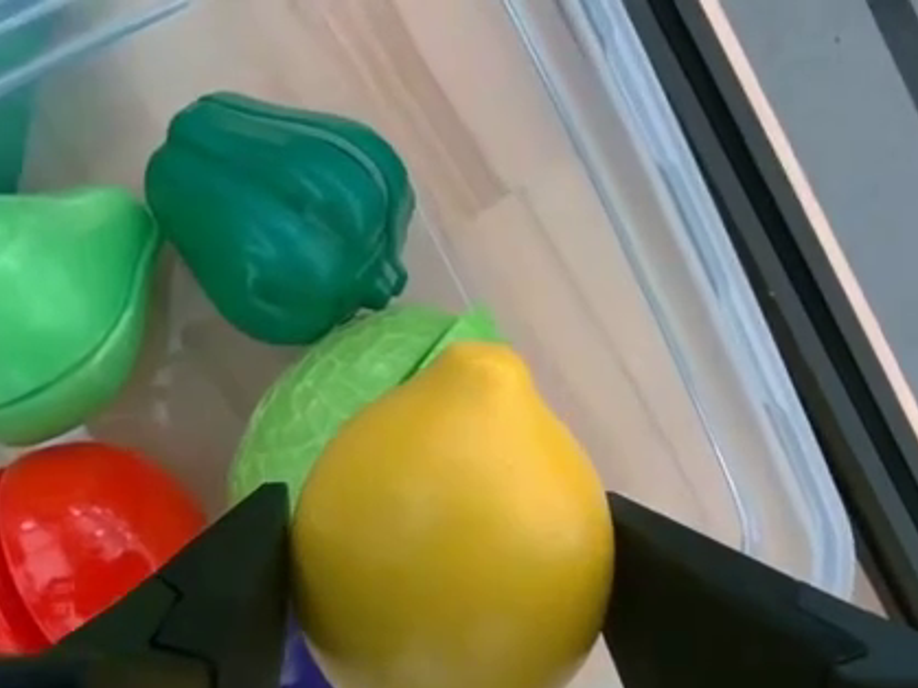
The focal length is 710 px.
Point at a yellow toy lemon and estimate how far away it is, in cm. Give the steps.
Pixel: (454, 544)
Edge pixels: (346, 424), (561, 687)
Size in the image = sqrt((561 - 346)^2 + (687 - 424)^2) = 340 px
True size: about 4.4 cm
Depth = focal length * true size / size in the image = 710 * 4.4 / 340 = 9.2 cm
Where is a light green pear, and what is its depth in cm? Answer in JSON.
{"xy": [12, 296], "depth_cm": 12.7}
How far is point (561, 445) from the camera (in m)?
0.091
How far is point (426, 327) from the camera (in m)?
0.147
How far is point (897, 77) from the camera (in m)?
1.063
